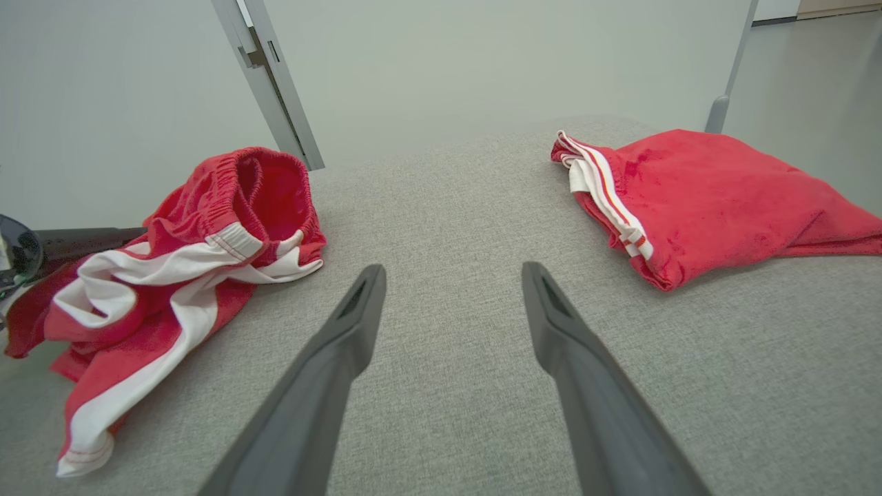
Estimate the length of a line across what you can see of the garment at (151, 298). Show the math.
Actual size ≈ 20.8 cm
Edge pixels: (66, 376), (301, 162)
Apparent size = √((301 − 66)² + (376 − 162)²) = 318 px
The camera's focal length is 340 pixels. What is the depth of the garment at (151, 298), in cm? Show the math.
Depth = focal length × actual size / apparent size = 340 × 20.8 / 318 = 22.2 cm
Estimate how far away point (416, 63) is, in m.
0.66
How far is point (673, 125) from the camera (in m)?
0.81
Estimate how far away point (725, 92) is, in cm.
78.3
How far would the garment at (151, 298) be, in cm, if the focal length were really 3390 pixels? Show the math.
Depth = focal length × actual size / apparent size = 3390 × 20.8 / 318 = 221.7 cm
